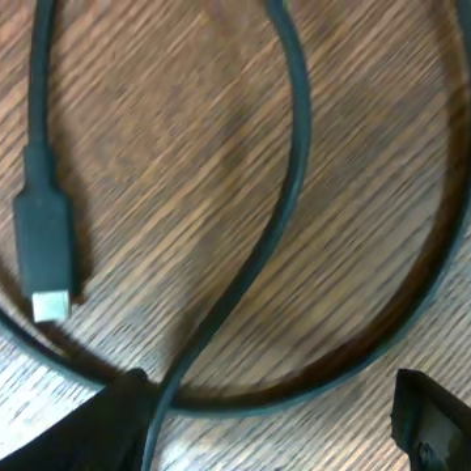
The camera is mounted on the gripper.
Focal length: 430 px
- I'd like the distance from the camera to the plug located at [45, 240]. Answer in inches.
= 4.0
